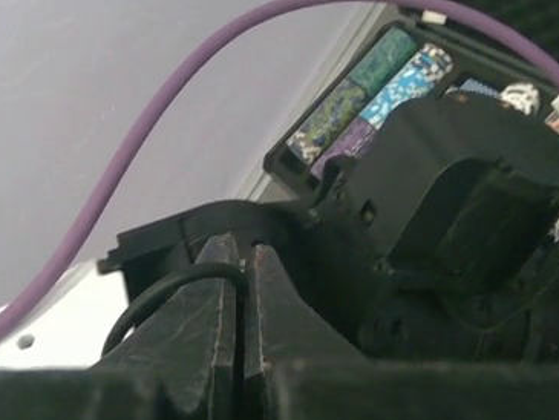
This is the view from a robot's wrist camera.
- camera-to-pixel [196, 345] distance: 3 inches
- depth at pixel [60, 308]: 9 inches
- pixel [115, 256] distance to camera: 9 inches
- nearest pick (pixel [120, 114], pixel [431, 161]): pixel [431, 161]
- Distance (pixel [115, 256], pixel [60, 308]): 1 inch
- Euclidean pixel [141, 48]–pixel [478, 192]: 21 inches
